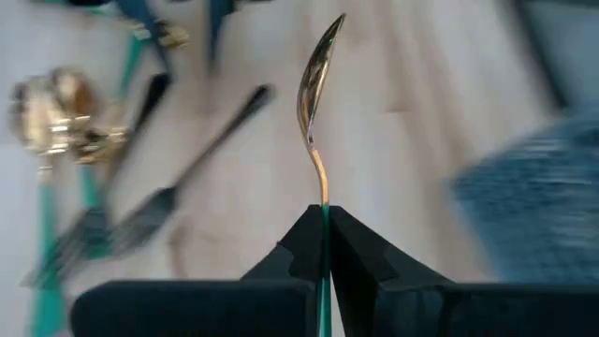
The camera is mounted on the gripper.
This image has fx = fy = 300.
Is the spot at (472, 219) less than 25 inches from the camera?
Yes.
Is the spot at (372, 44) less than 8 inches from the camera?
No.
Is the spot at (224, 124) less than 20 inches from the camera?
Yes.
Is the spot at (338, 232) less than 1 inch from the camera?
No.
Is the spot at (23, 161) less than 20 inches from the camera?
Yes.
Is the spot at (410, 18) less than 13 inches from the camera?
No.
